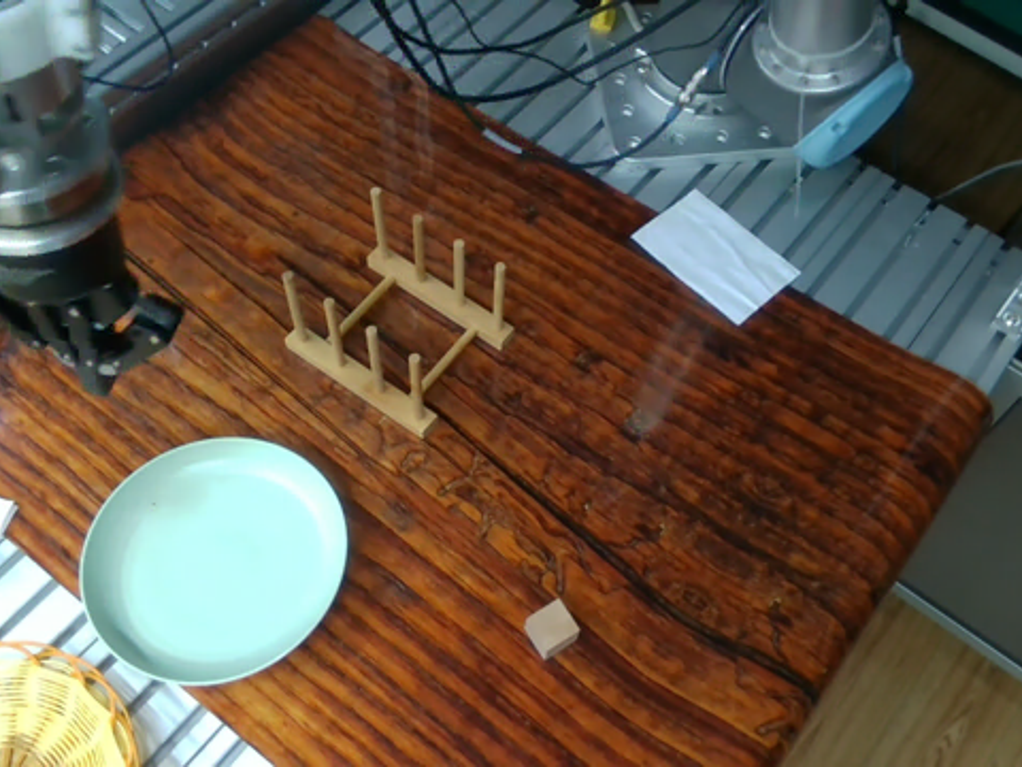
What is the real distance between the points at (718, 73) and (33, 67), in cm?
67.4
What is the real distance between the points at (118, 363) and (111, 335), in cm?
2.0
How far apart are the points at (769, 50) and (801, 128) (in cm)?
8.0
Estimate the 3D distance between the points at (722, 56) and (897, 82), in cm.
15.9
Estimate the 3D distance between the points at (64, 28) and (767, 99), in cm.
63.4
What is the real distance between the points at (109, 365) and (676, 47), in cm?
63.2
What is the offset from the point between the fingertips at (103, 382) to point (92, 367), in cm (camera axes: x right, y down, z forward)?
0.7, -0.9, -3.4
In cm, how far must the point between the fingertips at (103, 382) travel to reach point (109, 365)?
3.6
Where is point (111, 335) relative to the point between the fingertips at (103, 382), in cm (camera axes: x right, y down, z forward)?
2.1, -2.8, -4.0
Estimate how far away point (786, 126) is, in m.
0.891
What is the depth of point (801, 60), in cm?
81.0
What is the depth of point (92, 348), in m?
0.575
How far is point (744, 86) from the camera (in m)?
0.912
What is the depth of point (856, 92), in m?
0.836
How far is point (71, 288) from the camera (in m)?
0.512
